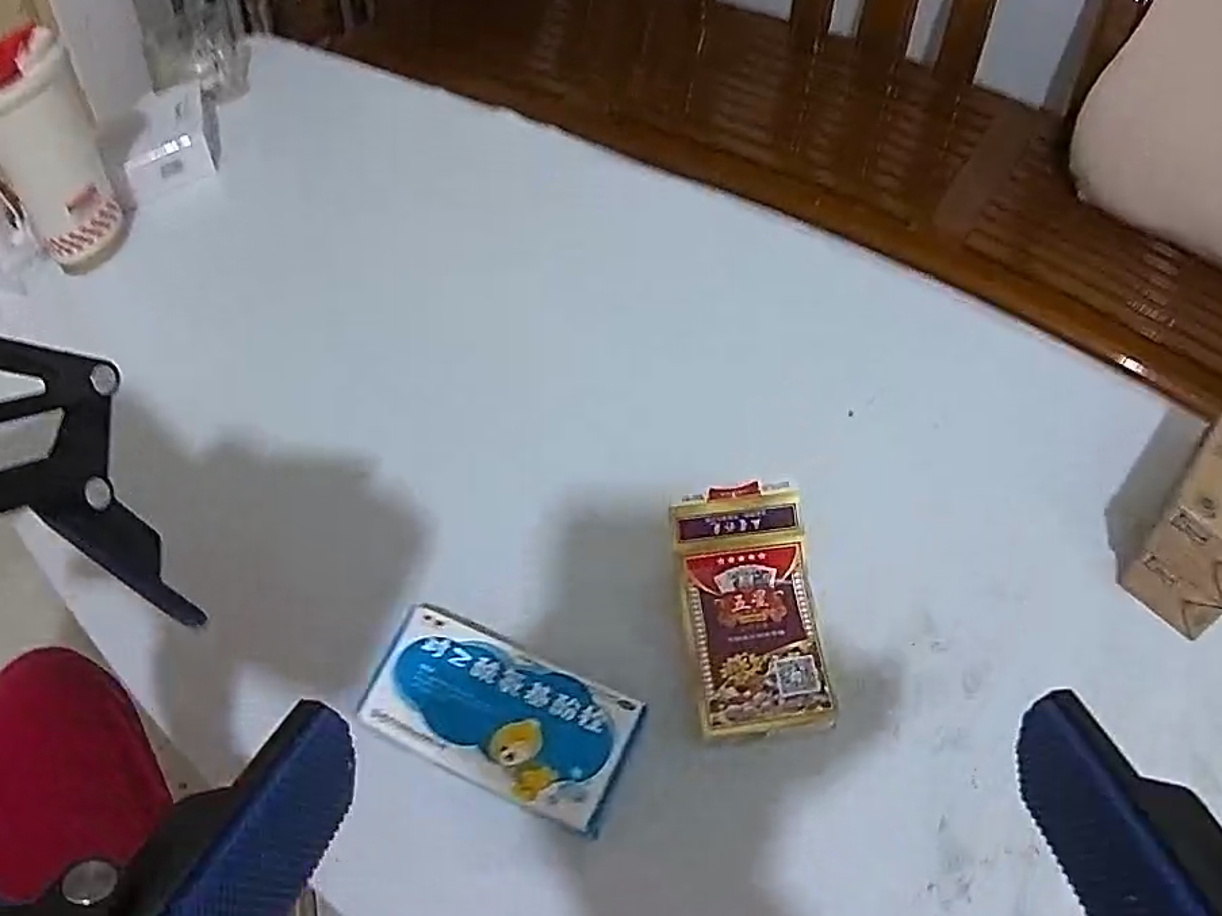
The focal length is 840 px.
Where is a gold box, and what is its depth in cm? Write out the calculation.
Pixel: (751, 609)
Opposite edges: (730, 489), (769, 731)
Size in the image = √((769 − 730)² + (731 − 489)²) = 245 px
Physical size ≈ 10.5 cm
Depth = focal length × physical size ÷ size in the image = 840 × 10.5 ÷ 245 = 36.0 cm
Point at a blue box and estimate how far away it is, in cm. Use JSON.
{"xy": [505, 717], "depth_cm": 32.3}
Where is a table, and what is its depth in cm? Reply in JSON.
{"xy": [965, 893], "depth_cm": 30.2}
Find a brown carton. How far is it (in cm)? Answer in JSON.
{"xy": [1215, 508], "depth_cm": 32.2}
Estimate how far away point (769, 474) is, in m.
0.423
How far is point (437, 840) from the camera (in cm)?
31.2
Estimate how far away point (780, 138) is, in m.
1.000
